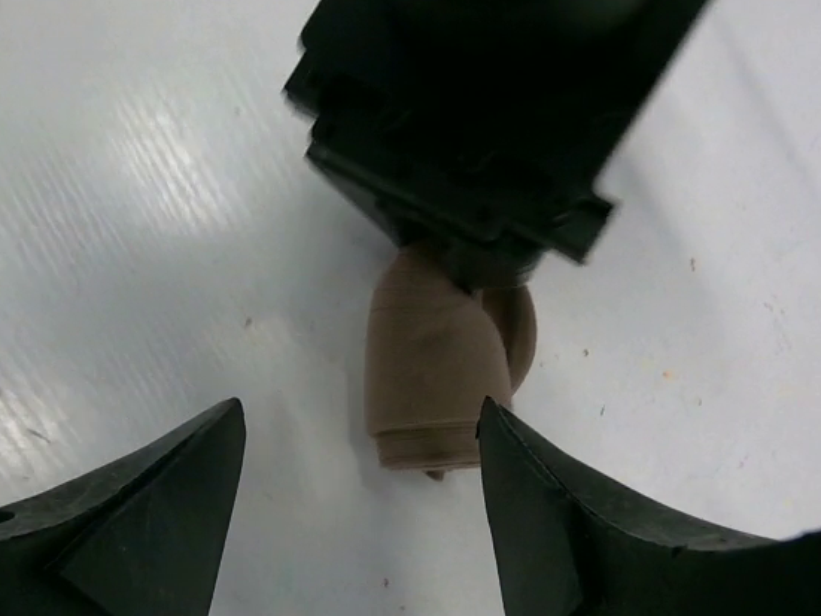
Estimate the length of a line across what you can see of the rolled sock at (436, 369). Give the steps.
True size ≈ 6.1 cm
Opposite edges: (397, 468), (467, 292)
Size in pixels = √((467 - 397)² + (468 - 292)²) = 189 px
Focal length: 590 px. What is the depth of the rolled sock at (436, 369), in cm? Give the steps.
Distance = focal length × true size / size in pixels = 590 × 6.1 / 189 = 19.0 cm
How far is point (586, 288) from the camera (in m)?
0.26
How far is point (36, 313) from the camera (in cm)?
19.4
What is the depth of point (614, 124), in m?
0.12
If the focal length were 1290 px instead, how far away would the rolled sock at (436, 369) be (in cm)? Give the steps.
Distance = focal length × true size / size in pixels = 1290 × 6.1 / 189 = 41.6 cm
